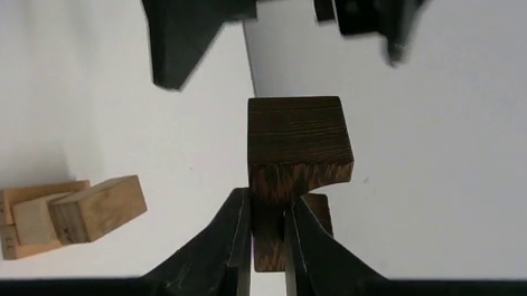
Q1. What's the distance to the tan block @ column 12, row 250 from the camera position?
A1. Around 11.9 inches.

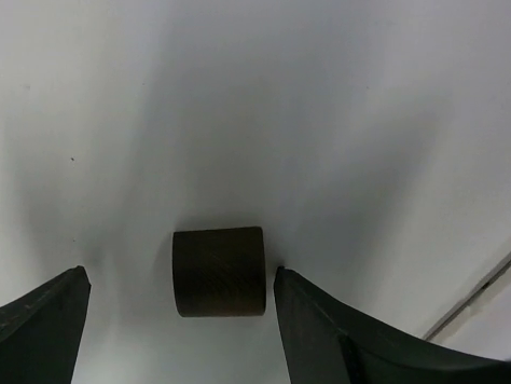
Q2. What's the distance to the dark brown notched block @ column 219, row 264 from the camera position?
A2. Around 5.3 inches.

